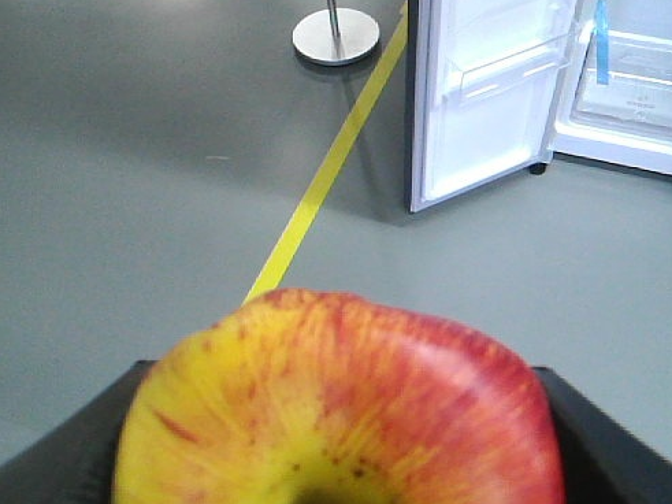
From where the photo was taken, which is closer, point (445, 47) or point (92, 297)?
point (445, 47)

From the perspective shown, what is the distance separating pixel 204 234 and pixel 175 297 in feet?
0.632

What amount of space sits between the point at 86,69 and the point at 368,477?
229.9 centimetres

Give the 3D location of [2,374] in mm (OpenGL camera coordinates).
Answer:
(-713, -262, -1471)

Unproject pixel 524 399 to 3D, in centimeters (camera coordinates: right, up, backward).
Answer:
(2.6, -2.0, -9.4)

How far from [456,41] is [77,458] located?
1.267m

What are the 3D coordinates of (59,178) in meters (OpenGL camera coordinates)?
(-0.748, 0.199, -1.849)

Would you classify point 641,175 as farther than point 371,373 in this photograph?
Yes

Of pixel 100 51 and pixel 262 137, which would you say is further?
pixel 100 51

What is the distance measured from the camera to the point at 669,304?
57.16 inches

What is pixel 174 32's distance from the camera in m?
2.252

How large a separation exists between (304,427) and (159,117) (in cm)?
200.5

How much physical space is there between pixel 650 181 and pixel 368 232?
71.5 cm

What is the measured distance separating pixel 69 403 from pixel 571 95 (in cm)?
131.0

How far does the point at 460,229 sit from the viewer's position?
1622 millimetres

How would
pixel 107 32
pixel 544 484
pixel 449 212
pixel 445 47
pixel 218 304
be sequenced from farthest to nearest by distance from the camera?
pixel 107 32, pixel 449 212, pixel 218 304, pixel 445 47, pixel 544 484

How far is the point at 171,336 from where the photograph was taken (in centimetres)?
149.1

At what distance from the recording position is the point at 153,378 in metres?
0.096

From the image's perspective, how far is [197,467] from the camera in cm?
8.7

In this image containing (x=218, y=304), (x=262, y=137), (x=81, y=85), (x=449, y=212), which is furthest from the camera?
(x=81, y=85)

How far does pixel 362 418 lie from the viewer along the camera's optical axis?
8.9 centimetres

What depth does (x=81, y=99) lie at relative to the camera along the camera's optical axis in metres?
2.064

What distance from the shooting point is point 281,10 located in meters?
2.289
